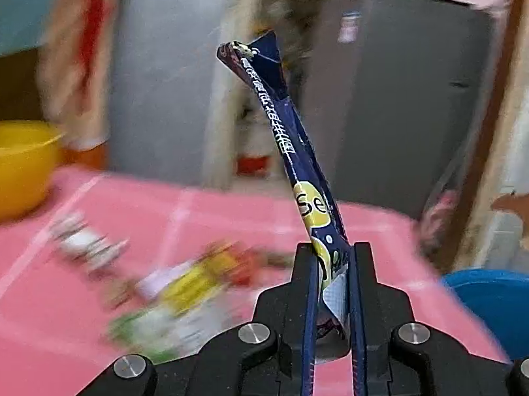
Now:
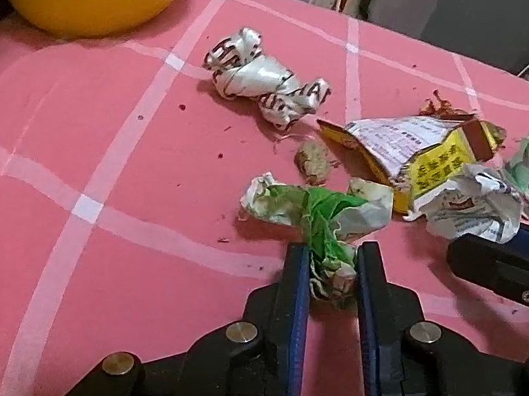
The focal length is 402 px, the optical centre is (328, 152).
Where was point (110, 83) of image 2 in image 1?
[1, 249]
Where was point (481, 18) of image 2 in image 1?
[385, 150]
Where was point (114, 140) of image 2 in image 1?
out of view
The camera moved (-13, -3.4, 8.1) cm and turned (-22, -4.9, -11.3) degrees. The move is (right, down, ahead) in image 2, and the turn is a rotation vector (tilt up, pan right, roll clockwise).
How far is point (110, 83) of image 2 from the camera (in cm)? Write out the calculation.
Match in image 1: (1, 249)
Lens distortion: too large to triangulate
Estimated depth ≈ 16.7 cm
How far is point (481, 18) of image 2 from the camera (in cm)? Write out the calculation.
Match in image 1: (385, 150)
Lens distortion: too large to triangulate
Estimated depth ≈ 112.3 cm
